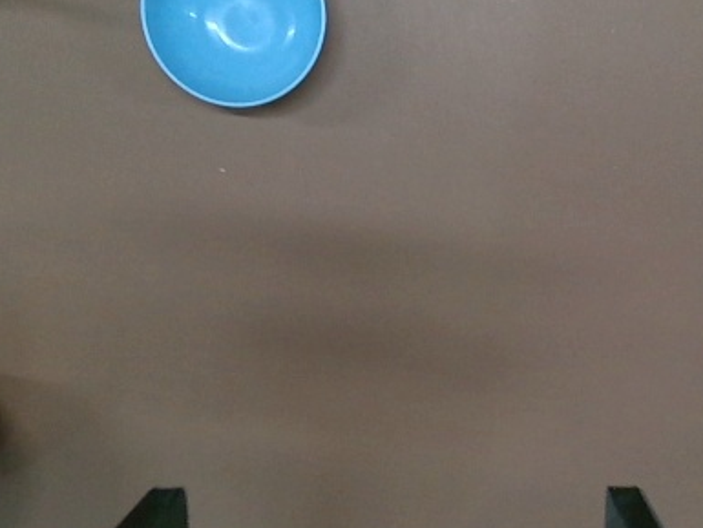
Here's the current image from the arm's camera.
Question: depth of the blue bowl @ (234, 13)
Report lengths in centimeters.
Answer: 56 centimeters

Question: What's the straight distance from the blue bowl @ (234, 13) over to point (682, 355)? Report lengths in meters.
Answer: 0.49 meters

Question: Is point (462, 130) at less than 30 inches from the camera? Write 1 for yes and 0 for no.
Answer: 1

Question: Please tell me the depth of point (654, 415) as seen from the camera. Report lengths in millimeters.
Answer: 639 millimeters

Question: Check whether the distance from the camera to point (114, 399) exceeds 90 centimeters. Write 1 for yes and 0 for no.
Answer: 0

